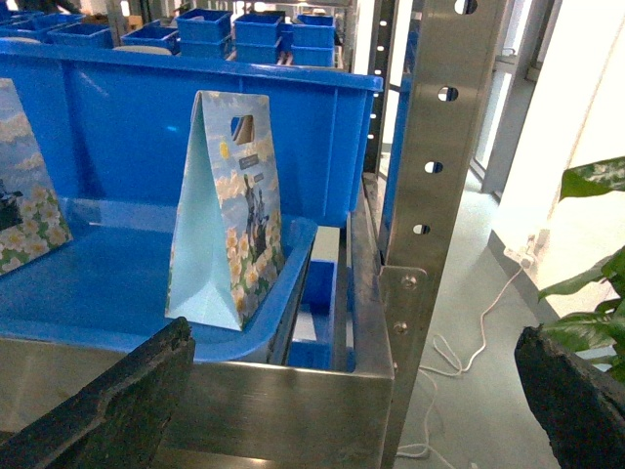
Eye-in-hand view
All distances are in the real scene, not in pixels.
est. distance the point at (x=353, y=440) to the point at (x=57, y=423): 0.185 m
est. distance the point at (x=99, y=165) to the point at (x=69, y=175): 0.039 m
est. distance the point at (x=260, y=425) to the point at (x=213, y=387): 0.035 m
range to the point at (x=104, y=188): 0.458 m
distance from camera to the point at (x=69, y=175): 0.453 m
the point at (x=353, y=440) depth value: 0.220 m
the point at (x=57, y=423)-the point at (x=213, y=387) closer to camera: The point at (x=57, y=423)
